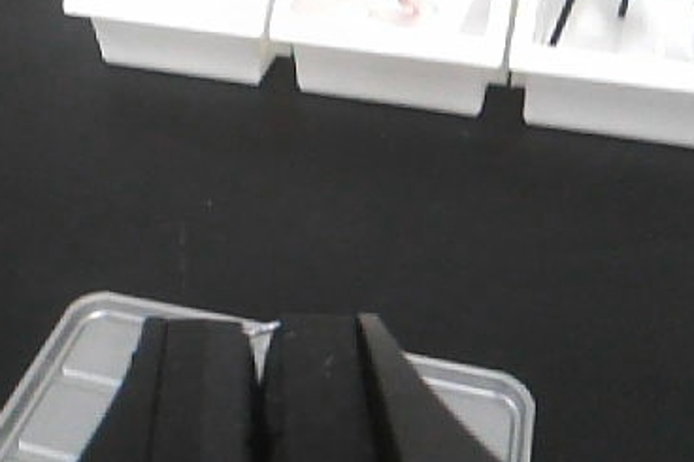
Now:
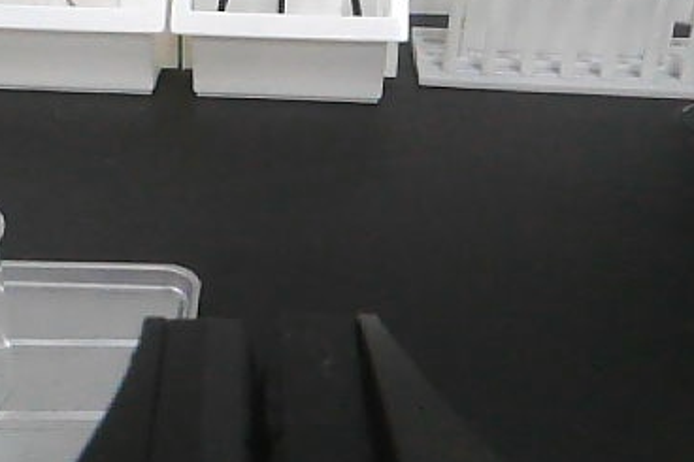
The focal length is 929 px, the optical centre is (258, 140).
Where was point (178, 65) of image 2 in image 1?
[507, 81]
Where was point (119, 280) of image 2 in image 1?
[450, 378]
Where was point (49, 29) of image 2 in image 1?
[383, 53]
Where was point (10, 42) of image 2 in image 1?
[342, 57]
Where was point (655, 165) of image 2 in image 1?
out of view
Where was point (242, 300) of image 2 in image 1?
[574, 423]
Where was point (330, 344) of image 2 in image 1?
on the gripper
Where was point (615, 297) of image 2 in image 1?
out of view
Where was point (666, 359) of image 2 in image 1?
out of view
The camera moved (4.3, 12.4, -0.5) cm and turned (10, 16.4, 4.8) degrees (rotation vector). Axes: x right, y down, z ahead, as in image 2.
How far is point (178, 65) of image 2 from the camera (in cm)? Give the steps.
Same point in image 1: (507, 81)
Lens distortion: small
Corrected for the turn = (507, 81) rotated by (-10, -16.4, -4.8) degrees = (236, 235)
Parallax in y = 235 − 65 = 170 px
Pixels from centre = 235 − 140 = 95 px
Depth = (focal length × move down − pixels from centre × move ahead) ÷ parallax = (929 × 12.4 − 95 × (-0.5)) ÷ 170 = (11519.6 − (-47.5)) ÷ 170 = 11567.1 ÷ 170 = 68.0 cm
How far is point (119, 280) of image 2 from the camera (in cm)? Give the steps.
Same point in image 1: (450, 378)
Lens distortion: small
Corrected for the turn = (450, 378) rotated by (-10, -16.4, -4.8) degrees = (211, 548)
Parallax in y = 548 − 280 = 268 px
Pixels from centre = 548 − 140 = 408 px
Depth = (focal length × move down − pixels from centre × move ahead) ÷ parallax = (929 × 12.4 − 408 × (-0.5)) ÷ 268 = (11519.6 − (-204)) ÷ 268 = 11723.6 ÷ 268 = 43.7 cm
